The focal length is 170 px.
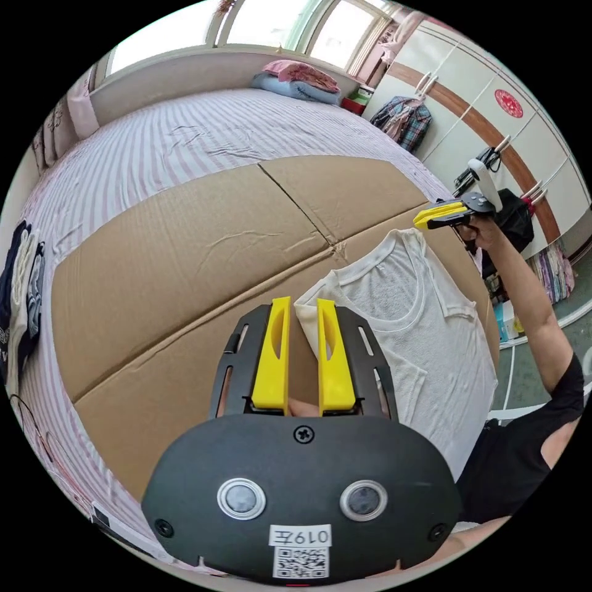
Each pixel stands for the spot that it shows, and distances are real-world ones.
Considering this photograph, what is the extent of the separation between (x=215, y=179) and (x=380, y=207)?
45.1cm

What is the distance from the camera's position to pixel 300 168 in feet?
1.306

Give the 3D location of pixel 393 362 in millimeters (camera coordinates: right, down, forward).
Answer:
(172, 112, 275)

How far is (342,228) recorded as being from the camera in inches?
14.16

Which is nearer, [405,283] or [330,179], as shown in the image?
[405,283]

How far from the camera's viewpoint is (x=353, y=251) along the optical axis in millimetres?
344

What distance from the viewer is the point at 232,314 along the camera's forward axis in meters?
0.239

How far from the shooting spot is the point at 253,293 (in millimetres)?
257

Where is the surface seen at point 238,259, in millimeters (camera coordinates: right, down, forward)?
(-95, -65, 268)

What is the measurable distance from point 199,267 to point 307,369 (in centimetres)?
22.6

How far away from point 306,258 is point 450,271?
0.548 meters

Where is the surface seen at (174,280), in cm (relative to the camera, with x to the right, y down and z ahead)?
(-19.0, -2.9, 22.7)

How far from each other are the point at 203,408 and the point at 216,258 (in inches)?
8.82

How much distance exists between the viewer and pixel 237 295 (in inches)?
9.85

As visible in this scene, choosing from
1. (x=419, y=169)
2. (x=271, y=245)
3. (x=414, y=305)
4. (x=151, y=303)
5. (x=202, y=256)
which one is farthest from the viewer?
(x=419, y=169)

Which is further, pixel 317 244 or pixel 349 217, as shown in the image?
pixel 349 217

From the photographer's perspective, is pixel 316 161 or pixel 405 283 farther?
pixel 316 161

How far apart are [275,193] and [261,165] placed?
12.2 cm

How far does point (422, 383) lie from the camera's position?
28.0 cm

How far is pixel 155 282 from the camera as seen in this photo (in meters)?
0.217

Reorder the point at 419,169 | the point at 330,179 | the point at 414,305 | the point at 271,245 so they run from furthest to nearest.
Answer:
the point at 419,169, the point at 330,179, the point at 414,305, the point at 271,245

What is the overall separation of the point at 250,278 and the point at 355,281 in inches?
7.42

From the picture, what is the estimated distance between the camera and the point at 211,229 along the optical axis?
0.271 meters
